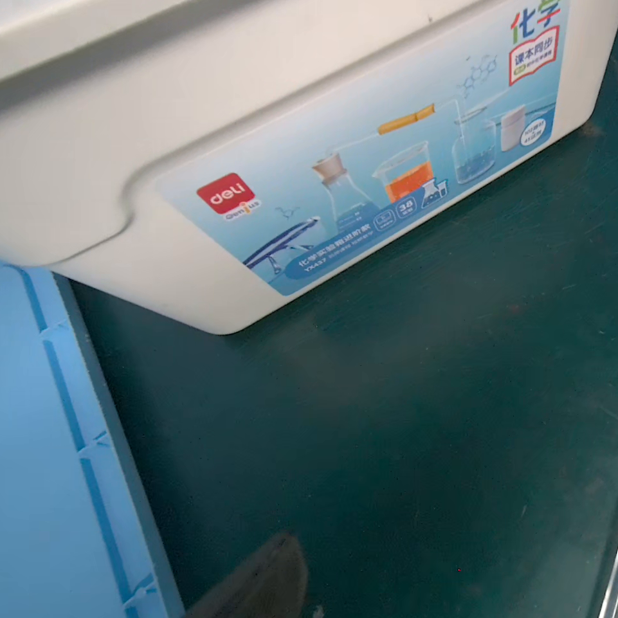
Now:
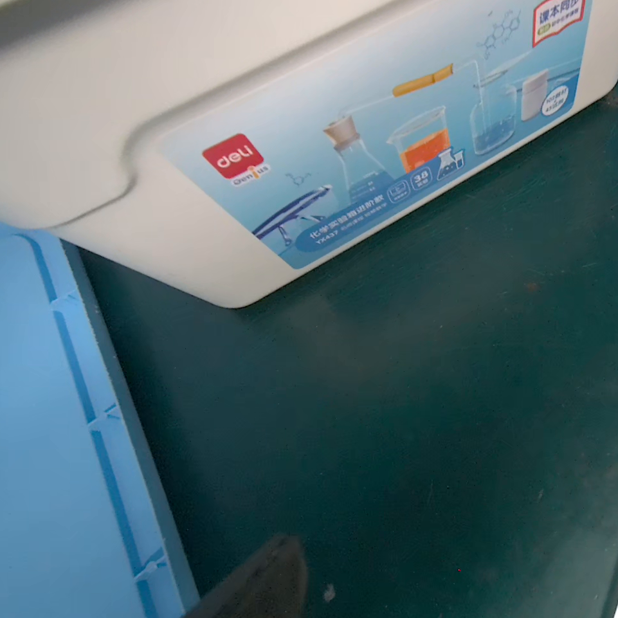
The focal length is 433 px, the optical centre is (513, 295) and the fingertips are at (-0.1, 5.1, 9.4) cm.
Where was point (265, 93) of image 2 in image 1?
[257, 136]
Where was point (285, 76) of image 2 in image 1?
[276, 120]
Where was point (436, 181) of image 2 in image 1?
[421, 209]
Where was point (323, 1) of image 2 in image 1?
[311, 54]
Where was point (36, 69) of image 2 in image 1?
[46, 123]
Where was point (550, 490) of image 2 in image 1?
[532, 506]
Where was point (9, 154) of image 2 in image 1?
[15, 199]
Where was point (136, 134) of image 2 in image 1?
[134, 176]
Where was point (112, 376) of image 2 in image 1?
[102, 404]
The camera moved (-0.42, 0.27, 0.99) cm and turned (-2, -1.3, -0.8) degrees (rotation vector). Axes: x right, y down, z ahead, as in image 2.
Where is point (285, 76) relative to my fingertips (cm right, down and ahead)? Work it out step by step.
In image 1: (276, 120)
Lens distortion: small, but non-square pixels can throw off triangulation
Depth by eye ~ 13.6 cm
Right of the camera ~ -7.1 cm
Down from the camera ~ -6.4 cm
Offset = (right, down, depth) - fingertips = (-7.1, -6.4, 13.6) - (-0.1, 5.1, 9.4) = (-7.0, -11.5, 4.2) cm
Between the fingers? no
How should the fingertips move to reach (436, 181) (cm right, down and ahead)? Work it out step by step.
In image 1: (421, 209)
Lens distortion: small, but non-square pixels can throw off triangulation
Depth by eye ~ 22.7 cm
Right of the camera ~ -4.0 cm
Down from the camera ~ -5.6 cm
Offset = (right, down, depth) - fingertips = (-4.0, -5.6, 22.7) - (-0.1, 5.1, 9.4) = (-3.9, -10.7, 13.3) cm
Between the fingers? no
